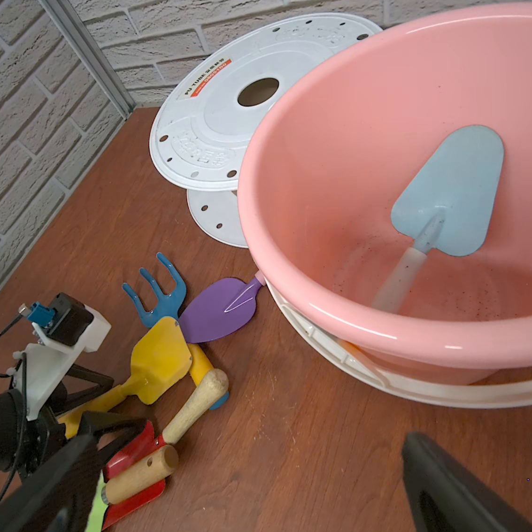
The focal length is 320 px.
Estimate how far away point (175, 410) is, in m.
0.337
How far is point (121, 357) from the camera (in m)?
0.396
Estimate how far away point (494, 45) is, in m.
0.189
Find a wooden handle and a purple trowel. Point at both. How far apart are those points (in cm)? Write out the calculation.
Wooden handle: pixel (155, 467), depth ≈ 28.5 cm
Purple trowel: pixel (218, 312), depth ≈ 37.1 cm
Offset in the image plane ≈ 12.9 cm
Depth offset = 37.1 − 28.5 = 8.6 cm
Total distance = √(offset in the image plane² + depth offset²) = √(12.9² + 8.6²) = 15.5 cm
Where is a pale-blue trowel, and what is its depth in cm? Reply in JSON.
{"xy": [443, 206], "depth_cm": 25.4}
